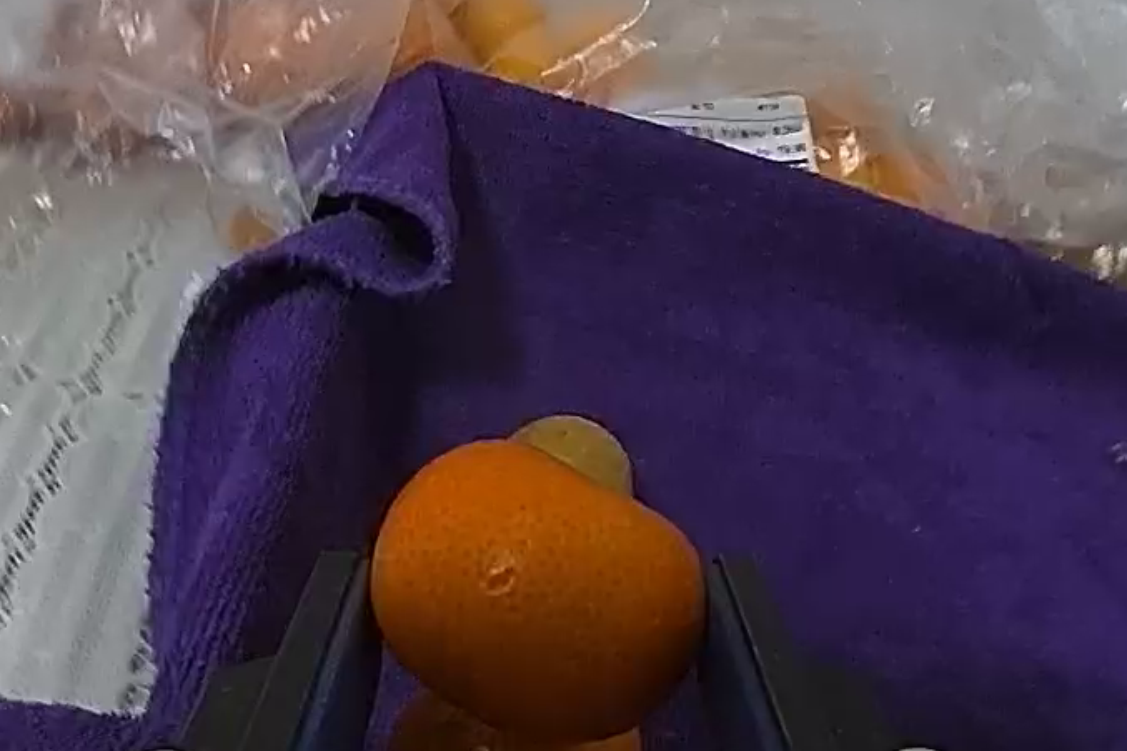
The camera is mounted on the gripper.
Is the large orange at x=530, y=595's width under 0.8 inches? no
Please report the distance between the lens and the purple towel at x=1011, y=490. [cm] around 23.6 centimeters
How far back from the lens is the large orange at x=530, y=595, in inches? around 4.0 inches
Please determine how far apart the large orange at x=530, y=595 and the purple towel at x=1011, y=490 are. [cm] around 18.1 centimeters
